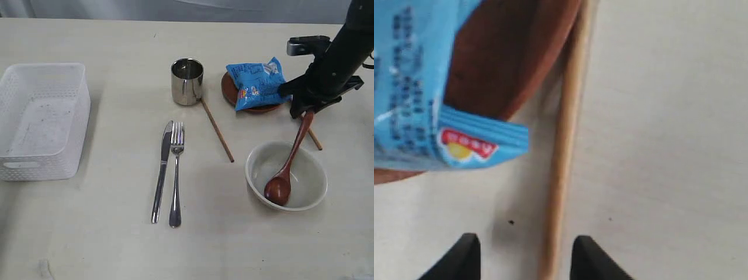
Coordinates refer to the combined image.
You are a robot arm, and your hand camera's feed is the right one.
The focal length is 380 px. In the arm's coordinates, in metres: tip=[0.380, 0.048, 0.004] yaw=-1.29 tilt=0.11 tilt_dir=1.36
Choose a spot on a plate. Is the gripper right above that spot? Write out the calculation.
Plate: at (507, 70)
Going straight down, the gripper lands at: (524, 246)
Gap right in the image: about -0.007 m
Gap up in the image: about 0.062 m
Image right, in the arm's axes = (cos(yaw), sin(yaw)) = (cos(-1.29), sin(-1.29)) = (0.277, -0.961)
Image up, in the arm's axes = (-sin(yaw), cos(yaw)) = (0.961, 0.277)
Move = gap right * image right + gap up * image up = -0.007 * (0.277, -0.961) + 0.062 * (0.961, 0.277) = (0.058, 0.024) m
New position = tip + move = (0.380, 0.048) + (0.058, 0.024) = (0.438, 0.072) m
Length of the move = sqrt(0.058^2 + 0.024^2) = 0.063 m
Lined up (within 0.02 m)? 0.063 >= 0.02, so no
